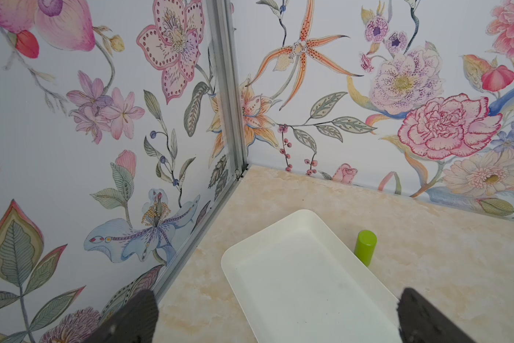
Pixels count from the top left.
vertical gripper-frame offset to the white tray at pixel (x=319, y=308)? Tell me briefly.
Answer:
Target offset 26.3 cm down.
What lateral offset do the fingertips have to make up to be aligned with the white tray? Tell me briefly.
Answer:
Looks like 6.2 cm to the right.
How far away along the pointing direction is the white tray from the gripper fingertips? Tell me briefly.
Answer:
Close to 17.7 cm.
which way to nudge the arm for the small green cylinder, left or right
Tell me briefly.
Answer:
The answer is right.
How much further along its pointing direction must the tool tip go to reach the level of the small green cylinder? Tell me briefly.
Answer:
23.4 cm from the fingertips.
